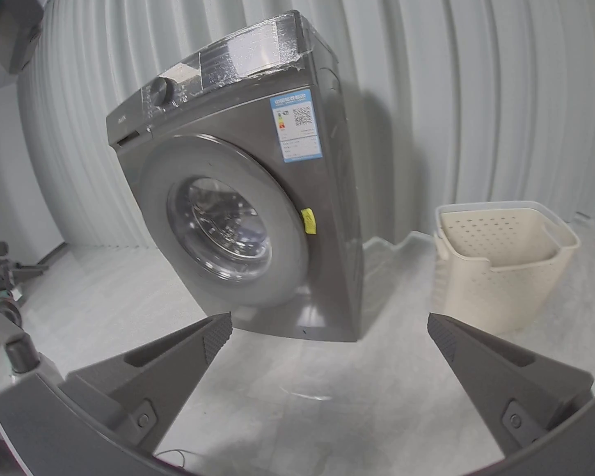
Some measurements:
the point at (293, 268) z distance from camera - 0.50 m
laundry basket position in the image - (505, 279)
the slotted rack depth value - Not visible
